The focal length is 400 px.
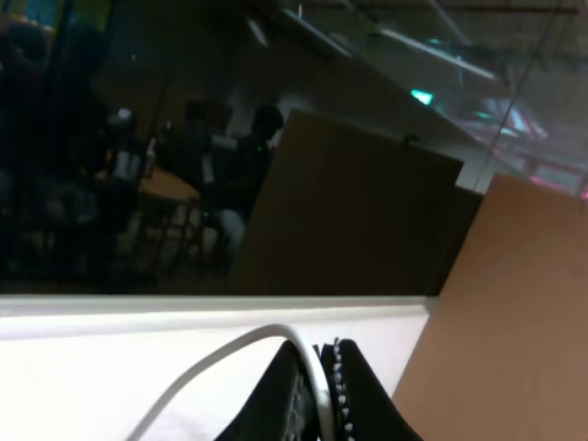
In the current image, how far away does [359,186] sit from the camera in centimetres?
76.8

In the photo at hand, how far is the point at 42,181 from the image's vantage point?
455 mm

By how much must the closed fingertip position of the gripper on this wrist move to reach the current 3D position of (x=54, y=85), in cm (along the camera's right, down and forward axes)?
(-25.4, -17.5, 33.3)

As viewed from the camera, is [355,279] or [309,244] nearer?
[309,244]

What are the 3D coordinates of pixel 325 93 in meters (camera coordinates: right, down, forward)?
(0.051, -0.204, 0.639)

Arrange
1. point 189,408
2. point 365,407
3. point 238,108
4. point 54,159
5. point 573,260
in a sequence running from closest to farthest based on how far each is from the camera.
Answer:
point 365,407 < point 54,159 < point 238,108 < point 189,408 < point 573,260

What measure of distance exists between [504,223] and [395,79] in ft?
1.59

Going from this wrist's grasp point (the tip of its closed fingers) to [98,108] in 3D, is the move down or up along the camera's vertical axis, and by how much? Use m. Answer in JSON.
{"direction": "up", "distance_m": 0.160}

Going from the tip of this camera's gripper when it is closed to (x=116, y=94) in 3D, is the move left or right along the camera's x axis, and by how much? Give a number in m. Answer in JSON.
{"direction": "left", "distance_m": 0.206}

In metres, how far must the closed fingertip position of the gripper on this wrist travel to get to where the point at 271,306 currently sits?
0.62

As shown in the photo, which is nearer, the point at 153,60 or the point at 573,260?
the point at 153,60

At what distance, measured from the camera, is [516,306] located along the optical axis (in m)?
0.90

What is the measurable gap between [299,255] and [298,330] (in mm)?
137

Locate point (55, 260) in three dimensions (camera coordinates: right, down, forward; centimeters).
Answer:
(-28.4, 4.8, 49.2)

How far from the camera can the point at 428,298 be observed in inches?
42.95

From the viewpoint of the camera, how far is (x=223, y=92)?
1.772ft

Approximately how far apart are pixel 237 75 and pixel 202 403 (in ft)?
1.66

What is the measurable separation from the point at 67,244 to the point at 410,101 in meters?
0.63

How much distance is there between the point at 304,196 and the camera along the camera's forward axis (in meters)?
0.69

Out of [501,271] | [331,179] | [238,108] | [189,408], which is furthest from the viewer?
[501,271]

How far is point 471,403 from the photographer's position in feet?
3.10

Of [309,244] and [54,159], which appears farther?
[309,244]

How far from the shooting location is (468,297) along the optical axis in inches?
38.78

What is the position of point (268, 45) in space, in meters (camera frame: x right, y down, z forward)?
(-0.034, -0.242, 0.553)

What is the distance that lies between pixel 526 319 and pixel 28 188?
967 mm

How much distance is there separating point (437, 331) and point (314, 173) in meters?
0.62

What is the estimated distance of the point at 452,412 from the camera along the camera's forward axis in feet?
3.19
